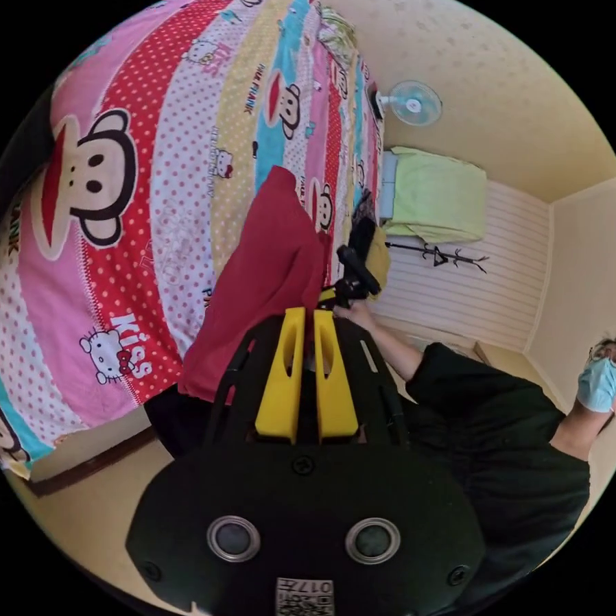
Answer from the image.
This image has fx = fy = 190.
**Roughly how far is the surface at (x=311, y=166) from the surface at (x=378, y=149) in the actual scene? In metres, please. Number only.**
0.925

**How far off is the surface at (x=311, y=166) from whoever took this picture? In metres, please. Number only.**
0.509

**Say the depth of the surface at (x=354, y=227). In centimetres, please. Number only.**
88.0

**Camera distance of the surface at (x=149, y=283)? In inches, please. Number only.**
8.9

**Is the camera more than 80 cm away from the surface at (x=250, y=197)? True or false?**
false

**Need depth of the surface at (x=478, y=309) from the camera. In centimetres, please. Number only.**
192.5

